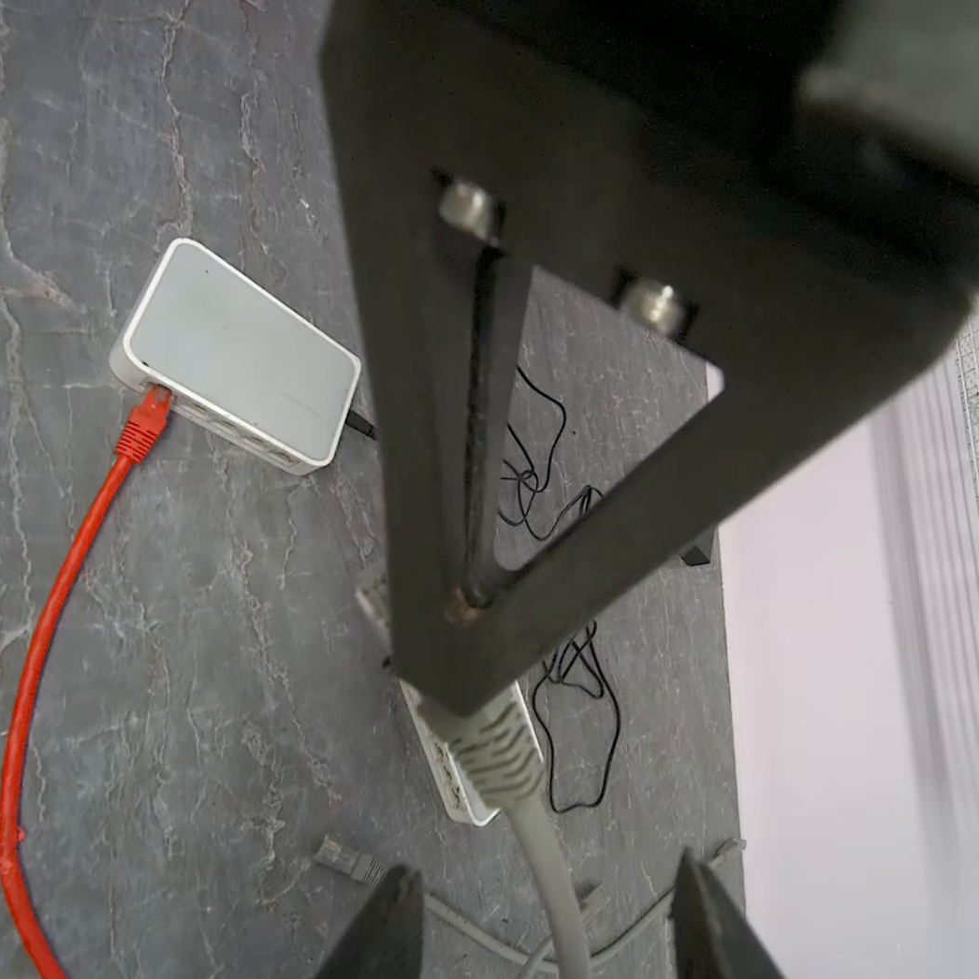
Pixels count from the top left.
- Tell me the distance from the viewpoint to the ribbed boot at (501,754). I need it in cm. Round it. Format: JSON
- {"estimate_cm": 10}
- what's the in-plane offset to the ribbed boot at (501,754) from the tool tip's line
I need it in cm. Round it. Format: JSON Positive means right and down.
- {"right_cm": -1, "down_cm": -1}
